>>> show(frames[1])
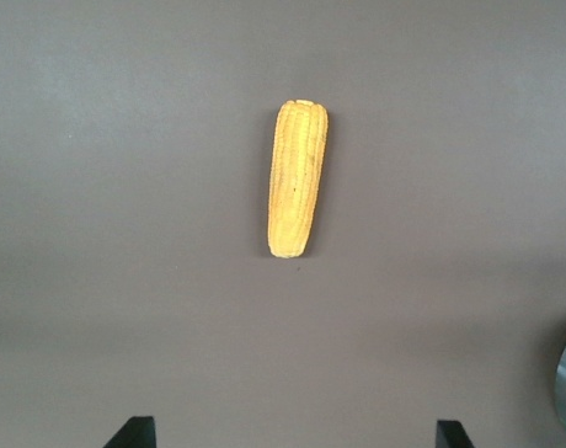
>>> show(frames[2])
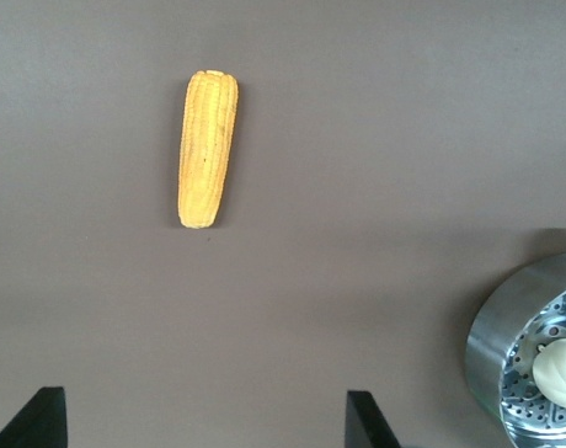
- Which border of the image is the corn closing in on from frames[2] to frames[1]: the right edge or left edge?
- Right edge
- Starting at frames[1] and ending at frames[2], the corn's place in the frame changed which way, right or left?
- Left
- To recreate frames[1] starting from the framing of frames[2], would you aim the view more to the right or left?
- Left
